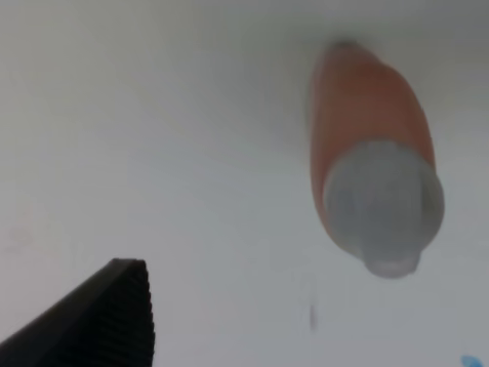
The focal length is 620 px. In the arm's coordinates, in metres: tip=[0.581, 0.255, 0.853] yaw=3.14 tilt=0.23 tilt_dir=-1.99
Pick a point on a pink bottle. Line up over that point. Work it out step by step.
Pink bottle: at (370, 147)
Where the gripper would land: (342, 261)
Error right in the image ~ 0.007 m
Error up in the image ~ 0.022 m
Image right, in the arm's axes = (cos(yaw), sin(yaw)) = (cos(3.14), sin(3.14)) = (-1.000, 0.002)
Image up, in the arm's axes = (-sin(yaw), cos(yaw)) = (-0.002, -1.000)
Move = error right * image right + error up * image up = 0.007 * (-1.000, 0.002) + 0.022 * (-0.002, -1.000) = (-0.007, -0.022) m
Target = tip + move = (0.581, 0.255) + (-0.007, -0.022) = (0.574, 0.233) m
Distance to move = sqrt((-0.007)**2 + (-0.022)**2) = 0.023 m
Already lined up (within 0.02 m)? 0.023 >= 0.02, so no
